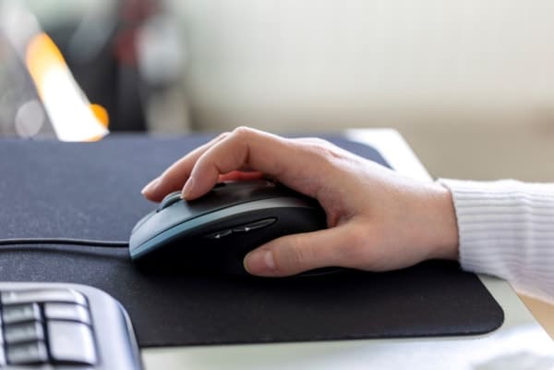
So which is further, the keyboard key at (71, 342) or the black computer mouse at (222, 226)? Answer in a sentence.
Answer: Between the keyboard key at (71, 342) and the black computer mouse at (222, 226), the greater distance from the camera belongs to the black computer mouse.
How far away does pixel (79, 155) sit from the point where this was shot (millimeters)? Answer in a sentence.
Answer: The distance from the camera to pixel (79, 155) is 912 millimeters.
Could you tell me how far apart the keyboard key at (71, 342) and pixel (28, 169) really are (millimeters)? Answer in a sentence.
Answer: The actual distance between the keyboard key at (71, 342) and pixel (28, 169) is close to 290 millimeters.
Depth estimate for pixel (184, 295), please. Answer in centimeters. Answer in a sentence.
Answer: Seen from the camera, pixel (184, 295) lies at a depth of 69.3 centimeters.
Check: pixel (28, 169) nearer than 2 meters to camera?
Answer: Yep.
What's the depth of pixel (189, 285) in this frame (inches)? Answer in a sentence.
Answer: Along the camera's viewing axis, pixel (189, 285) is 27.8 inches out.
